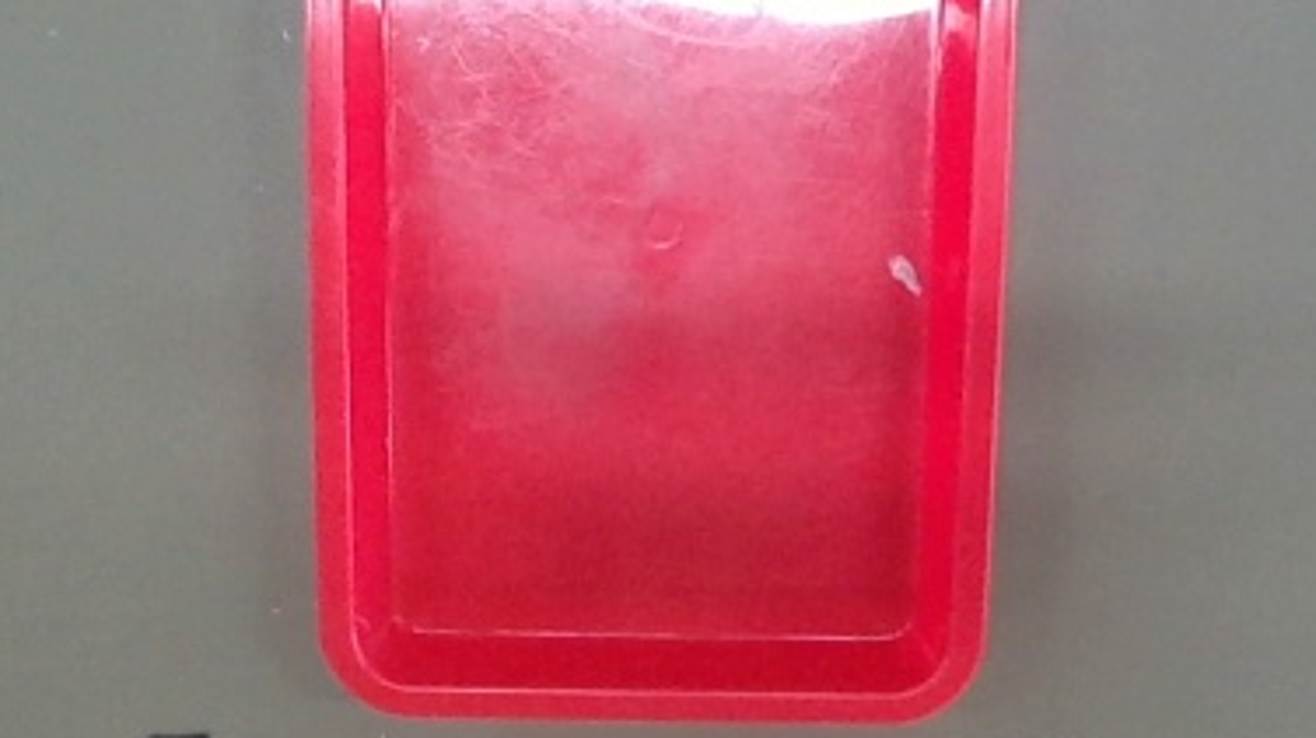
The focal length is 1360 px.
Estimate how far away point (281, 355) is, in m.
0.553
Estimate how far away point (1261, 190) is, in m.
0.547
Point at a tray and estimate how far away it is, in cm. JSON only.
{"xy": [659, 131], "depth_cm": 53.9}
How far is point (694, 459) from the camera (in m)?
0.559
